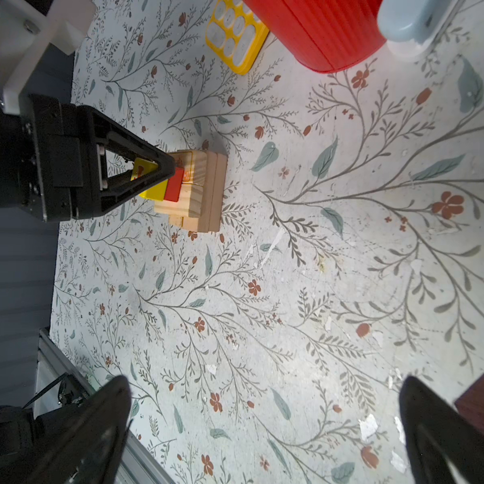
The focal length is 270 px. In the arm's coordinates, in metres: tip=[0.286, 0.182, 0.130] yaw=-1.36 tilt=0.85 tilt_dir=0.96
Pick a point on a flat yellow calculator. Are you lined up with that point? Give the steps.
Flat yellow calculator: at (235, 33)
Going straight down, the gripper lands at: (368, 328)
Error right in the picture ≈ -0.109 m
Error up in the picture ≈ 0.255 m
Picture right, in the arm's axes = (cos(yaw), sin(yaw)) = (cos(-1.36), sin(-1.36)) = (0.209, -0.978)
Picture up, in the arm's axes = (-sin(yaw), cos(yaw)) = (0.978, 0.209)
Move = error right * picture right + error up * picture up = -0.109 * (0.209, -0.978) + 0.255 * (0.978, 0.209) = (0.227, 0.160) m
Target = tip + move = (0.286, 0.182) + (0.227, 0.160) = (0.513, 0.342) m
Length of the move = sqrt(0.227^2 + 0.160^2) = 0.278 m
Lined up (within 0.02 m)? 0.278 >= 0.02, so no
